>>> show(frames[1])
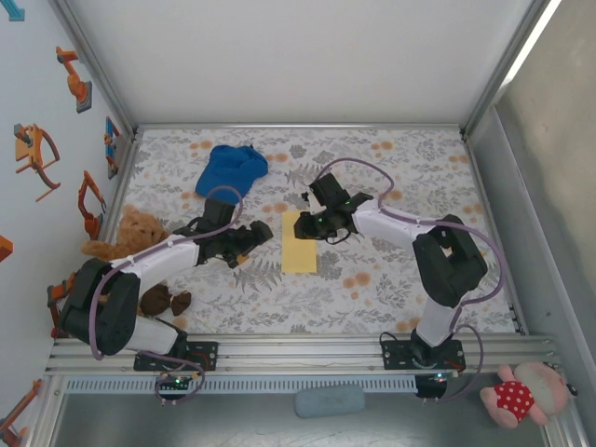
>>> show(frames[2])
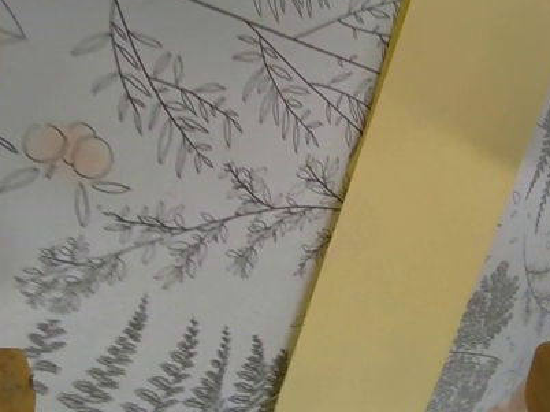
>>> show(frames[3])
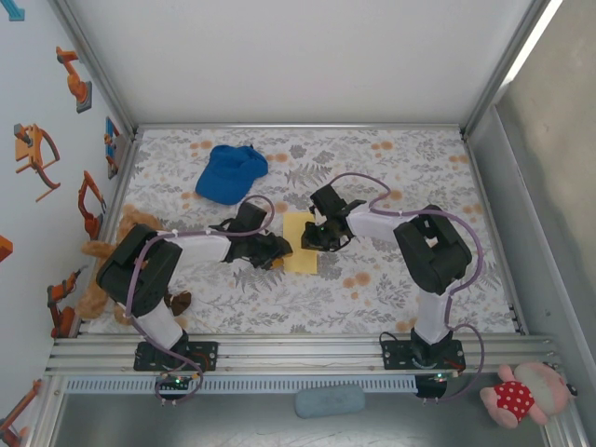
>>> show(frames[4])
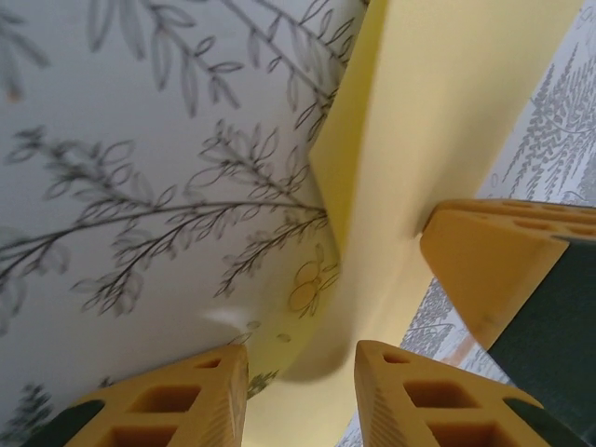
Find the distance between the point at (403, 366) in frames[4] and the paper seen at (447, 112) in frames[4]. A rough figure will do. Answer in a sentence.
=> I get 73 millimeters.
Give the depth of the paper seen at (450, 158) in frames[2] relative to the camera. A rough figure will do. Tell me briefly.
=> Roughly 201 millimeters from the viewpoint.
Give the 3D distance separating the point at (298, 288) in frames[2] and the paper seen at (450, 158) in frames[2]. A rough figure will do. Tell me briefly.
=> Estimated: 79 millimeters.
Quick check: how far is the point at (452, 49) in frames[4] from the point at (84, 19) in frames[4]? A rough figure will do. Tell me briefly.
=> Around 87 millimeters, point to point.
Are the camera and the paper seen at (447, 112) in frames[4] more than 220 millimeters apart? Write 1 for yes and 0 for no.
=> 0
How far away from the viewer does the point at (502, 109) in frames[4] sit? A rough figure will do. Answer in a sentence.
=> The point at (502, 109) in frames[4] sits about 130 millimeters away.
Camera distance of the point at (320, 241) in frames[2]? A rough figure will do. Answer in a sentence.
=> The camera is 171 millimeters from the point at (320, 241) in frames[2].
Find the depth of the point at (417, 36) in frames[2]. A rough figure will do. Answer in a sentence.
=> The depth is 168 millimeters.
